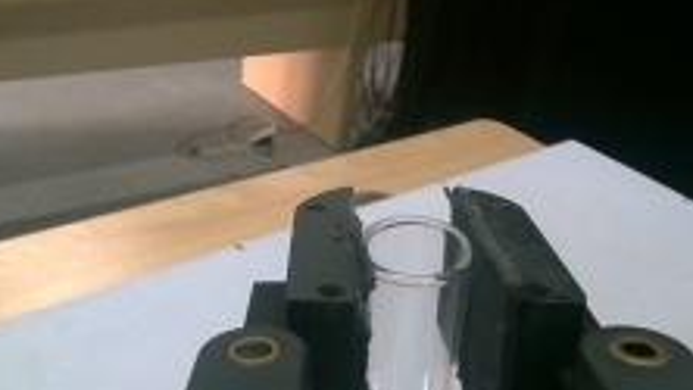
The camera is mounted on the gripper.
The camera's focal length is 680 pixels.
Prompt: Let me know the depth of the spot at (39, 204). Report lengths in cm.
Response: Around 164.0 cm.

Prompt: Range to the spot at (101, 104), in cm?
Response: Depth: 217.6 cm.

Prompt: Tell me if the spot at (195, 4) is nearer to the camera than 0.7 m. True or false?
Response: false

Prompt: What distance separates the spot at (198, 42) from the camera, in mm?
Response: I'd estimate 1719 mm.

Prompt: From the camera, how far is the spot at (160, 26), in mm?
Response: I'd say 1635 mm.

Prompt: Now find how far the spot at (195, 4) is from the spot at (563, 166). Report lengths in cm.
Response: Straight line: 124.6 cm.

